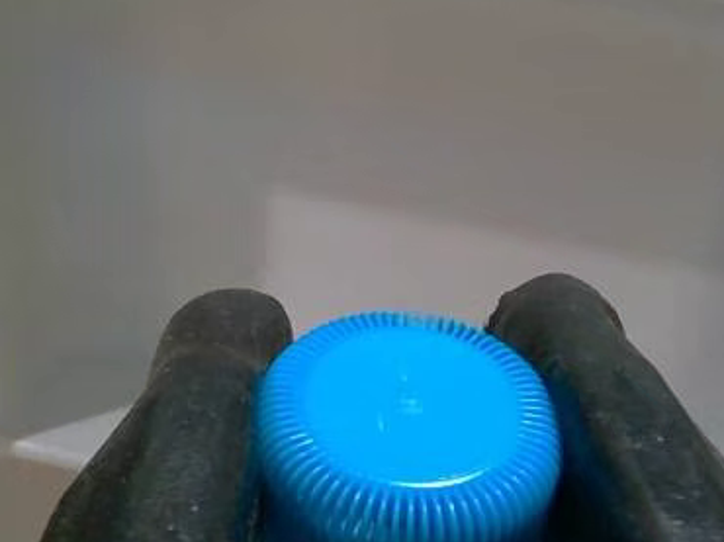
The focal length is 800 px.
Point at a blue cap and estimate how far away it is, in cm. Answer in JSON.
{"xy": [409, 441], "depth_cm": 7.0}
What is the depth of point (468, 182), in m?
0.272
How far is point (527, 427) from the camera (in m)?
0.071
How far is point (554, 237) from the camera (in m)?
0.277
